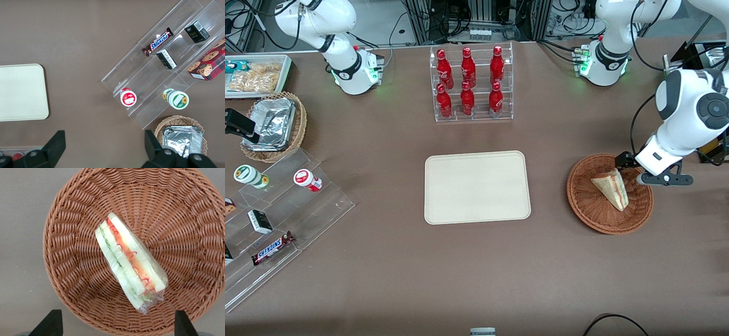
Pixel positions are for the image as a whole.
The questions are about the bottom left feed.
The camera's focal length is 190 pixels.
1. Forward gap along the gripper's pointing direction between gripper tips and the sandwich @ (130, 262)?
Depth-wise, along the approach, the sandwich @ (130, 262) lies in front of the fingers by 9 cm.
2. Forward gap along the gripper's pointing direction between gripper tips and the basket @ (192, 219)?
Depth-wise, along the approach, the basket @ (192, 219) lies in front of the fingers by 17 cm.
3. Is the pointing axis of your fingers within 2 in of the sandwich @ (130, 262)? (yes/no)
yes
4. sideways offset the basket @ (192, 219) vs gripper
The TCP must translate sideways to align with the basket @ (192, 219), by 11 cm to the right.
